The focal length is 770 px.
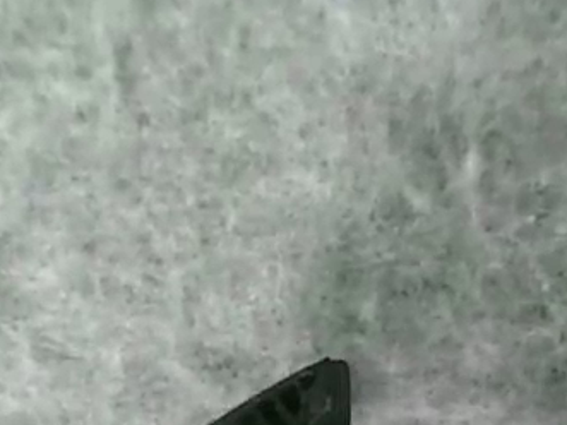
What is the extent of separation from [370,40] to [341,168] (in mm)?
18

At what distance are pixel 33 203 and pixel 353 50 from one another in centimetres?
5.2

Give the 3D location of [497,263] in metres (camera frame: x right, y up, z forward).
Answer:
(0.032, -0.007, 0.111)

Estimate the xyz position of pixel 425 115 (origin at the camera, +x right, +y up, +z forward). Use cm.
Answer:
(1.9, 1.3, 10.5)

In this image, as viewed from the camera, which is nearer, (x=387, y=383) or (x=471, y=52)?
(x=471, y=52)

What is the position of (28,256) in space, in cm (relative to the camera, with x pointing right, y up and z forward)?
(-3.8, -0.7, 12.3)

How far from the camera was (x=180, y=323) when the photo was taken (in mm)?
124

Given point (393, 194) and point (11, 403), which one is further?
point (11, 403)

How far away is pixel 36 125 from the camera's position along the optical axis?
0.115 meters

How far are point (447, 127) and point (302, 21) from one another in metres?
0.024

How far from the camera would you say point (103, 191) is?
4.60 inches

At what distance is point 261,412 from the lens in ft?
0.365

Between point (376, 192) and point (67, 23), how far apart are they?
0.151ft

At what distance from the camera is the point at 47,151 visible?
11.6 cm

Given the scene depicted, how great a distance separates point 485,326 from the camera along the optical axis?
0.380ft

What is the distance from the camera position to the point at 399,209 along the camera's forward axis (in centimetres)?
11.1

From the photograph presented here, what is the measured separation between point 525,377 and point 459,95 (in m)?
0.047

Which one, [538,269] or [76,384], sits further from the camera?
[76,384]

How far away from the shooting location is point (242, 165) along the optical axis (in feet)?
0.368

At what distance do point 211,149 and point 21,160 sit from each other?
2.7cm

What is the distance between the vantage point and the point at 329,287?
0.118 metres
